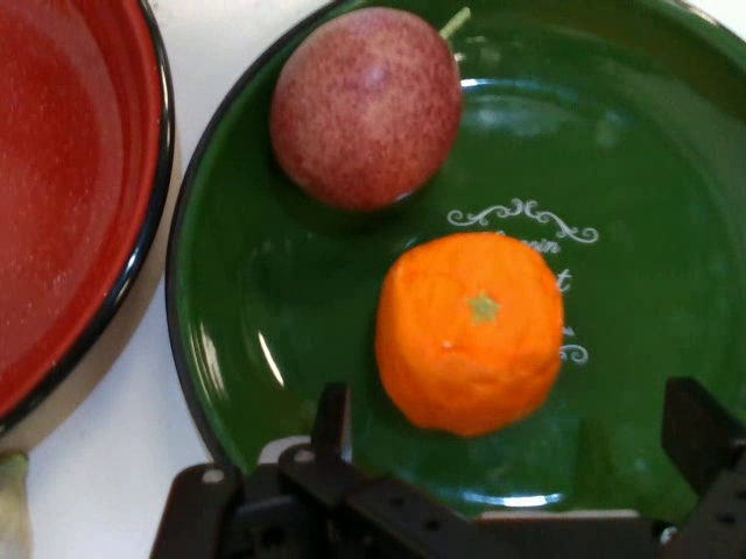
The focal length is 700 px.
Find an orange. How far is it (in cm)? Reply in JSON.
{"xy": [469, 331], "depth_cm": 20.1}
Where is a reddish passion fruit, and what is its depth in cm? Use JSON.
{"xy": [365, 105], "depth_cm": 21.2}
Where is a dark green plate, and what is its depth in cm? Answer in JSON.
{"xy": [653, 140], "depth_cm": 26.4}
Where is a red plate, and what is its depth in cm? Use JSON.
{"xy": [58, 176], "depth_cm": 27.1}
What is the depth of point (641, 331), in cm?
24.8
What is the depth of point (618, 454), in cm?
23.7
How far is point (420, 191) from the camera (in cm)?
26.4
